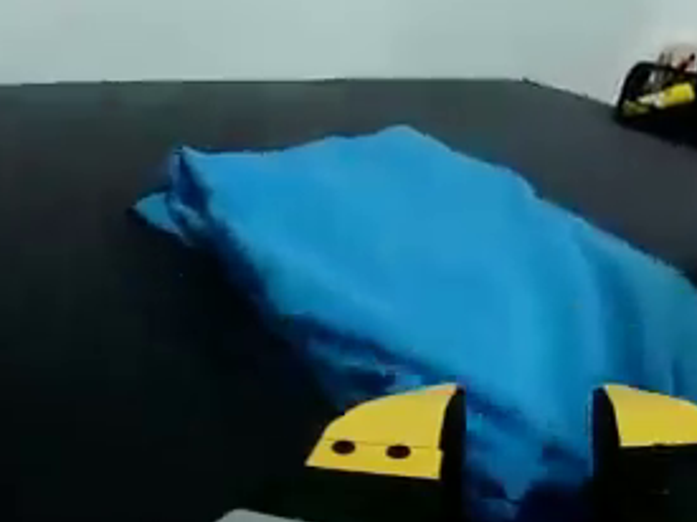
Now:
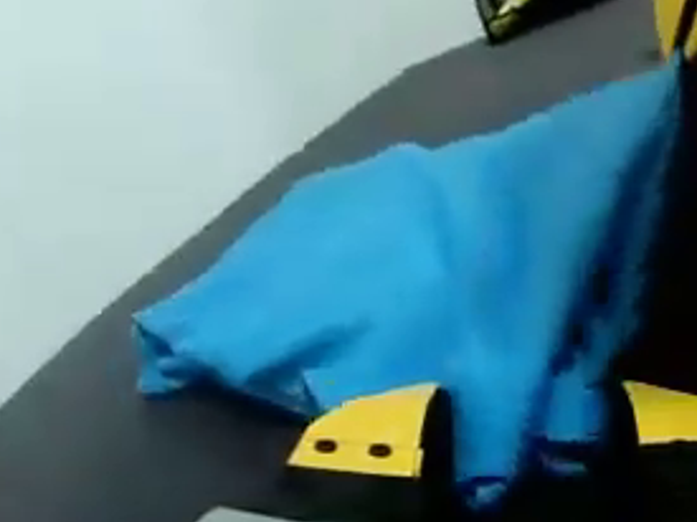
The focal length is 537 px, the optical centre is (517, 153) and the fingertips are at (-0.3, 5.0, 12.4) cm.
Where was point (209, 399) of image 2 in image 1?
[200, 268]
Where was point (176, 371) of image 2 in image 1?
[189, 225]
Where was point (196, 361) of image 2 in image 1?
[228, 241]
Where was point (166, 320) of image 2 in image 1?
[214, 177]
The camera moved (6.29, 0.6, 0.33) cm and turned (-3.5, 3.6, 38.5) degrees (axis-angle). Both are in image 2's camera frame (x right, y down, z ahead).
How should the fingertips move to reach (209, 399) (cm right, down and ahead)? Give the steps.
Same point in image 1: (200, 268)
Lens distortion: too large to triangulate
Depth ≈ 21.1 cm
Right of the camera ≈ -15.1 cm
Down from the camera ≈ 12.1 cm
From the fingertips = (right, down, depth) - fingertips = (-15.1, 12.1, 21.1) - (-0.3, 5.0, 12.4) = (-14.8, 7.1, 8.7) cm
Would the fingertips close on that exact spot? no
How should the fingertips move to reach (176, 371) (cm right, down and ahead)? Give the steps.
Same point in image 1: (189, 225)
Lens distortion: too large to triangulate
Depth ≈ 22.0 cm
Right of the camera ≈ -17.7 cm
Down from the camera ≈ 11.3 cm
From the fingertips = (right, down, depth) - fingertips = (-17.7, 11.3, 22.0) - (-0.3, 5.0, 12.4) = (-17.4, 6.3, 9.6) cm
Would the fingertips close on that exact spot? no
